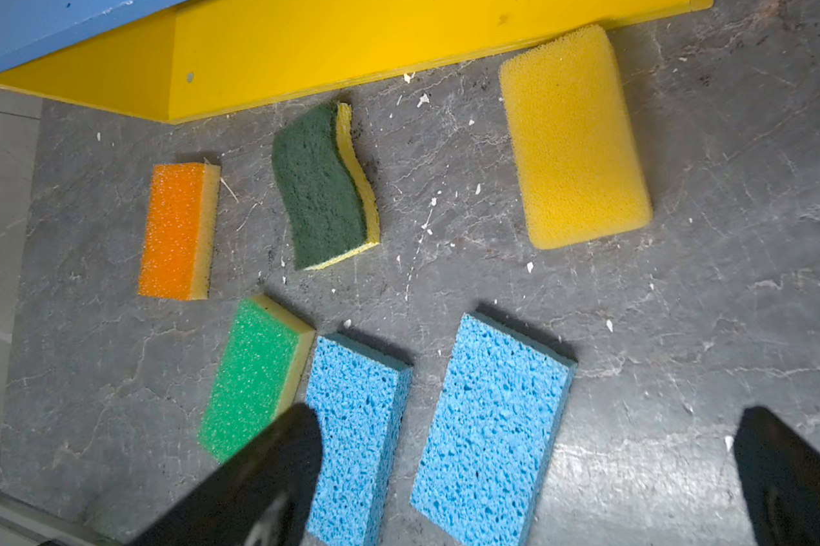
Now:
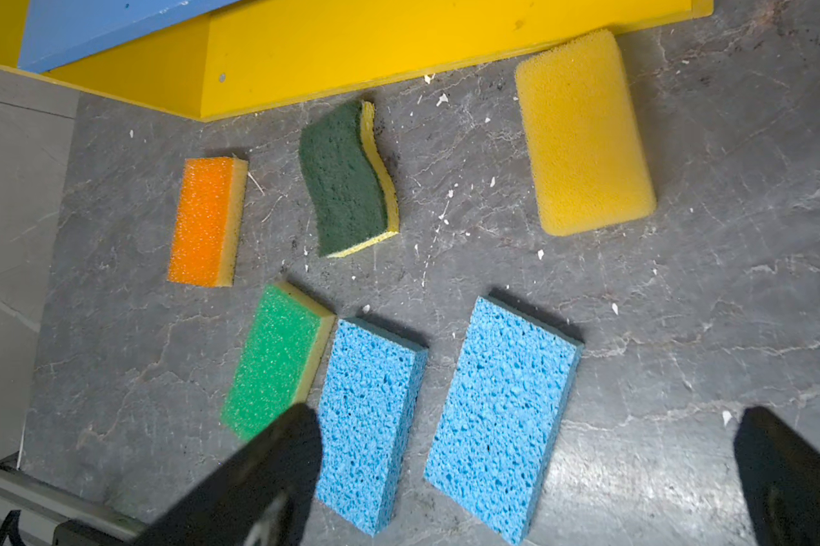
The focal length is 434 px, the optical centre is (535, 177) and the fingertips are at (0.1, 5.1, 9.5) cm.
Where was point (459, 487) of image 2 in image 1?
[447, 515]
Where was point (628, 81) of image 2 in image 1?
[621, 81]
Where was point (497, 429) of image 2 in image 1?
[486, 454]
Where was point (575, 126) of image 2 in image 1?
[565, 131]
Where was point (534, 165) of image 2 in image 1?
[521, 173]
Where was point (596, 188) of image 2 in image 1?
[588, 198]
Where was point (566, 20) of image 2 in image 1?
[554, 14]
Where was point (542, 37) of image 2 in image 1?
[529, 32]
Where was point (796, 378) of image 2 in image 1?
[803, 402]
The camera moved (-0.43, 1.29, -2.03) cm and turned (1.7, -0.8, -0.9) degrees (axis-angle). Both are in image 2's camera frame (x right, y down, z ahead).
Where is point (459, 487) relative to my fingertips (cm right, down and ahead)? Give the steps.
In image 1: (447, 515)
Lens distortion: small
Corrected for the turn = (447, 515) rotated by (-1.7, 0.8, 0.9) degrees = (446, 534)
Shift in y = 534 - 487 = 47 px
Pixels from centre = 534 - 177 = 357 px
Depth = (focal length * move down - pixels from centre * move ahead) / shift = (434 * 1.29 - 357 * (-2.03)) / 47 = (559.86 - (-724.71)) / 47 = 1284.57 / 47 = 27.3 cm
Right of the camera: about -4.7 cm
Down from the camera: about 18.3 cm
Offset = (right, down, depth) - fingertips = (-4.7, 18.3, 27.3) - (0.1, 5.1, 9.5) = (-4.8, 13.2, 17.8) cm
Would the fingertips close on that exact spot? no
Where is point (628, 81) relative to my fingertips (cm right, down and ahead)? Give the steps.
In image 1: (621, 81)
Lens distortion: small
Corrected for the turn = (621, 81) rotated by (-1.7, 0.8, 0.9) degrees = (628, 96)
Shift in y = 96 - 81 = 15 px
Pixels from centre = 96 - 177 = -81 px
Depth = (focal length * move down - pixels from centre * move ahead) / shift = (434 * 1.29 - (-81) * (-2.03)) / 15 = (559.86 - 164.43) / 15 = 395.43 / 15 = 26.4 cm
Right of the camera: about 5.7 cm
Down from the camera: about -5.4 cm
Offset = (right, down, depth) - fingertips = (5.7, -5.4, 26.4) - (0.1, 5.1, 9.5) = (5.6, -10.5, 16.9) cm
Would the fingertips close on that exact spot? no
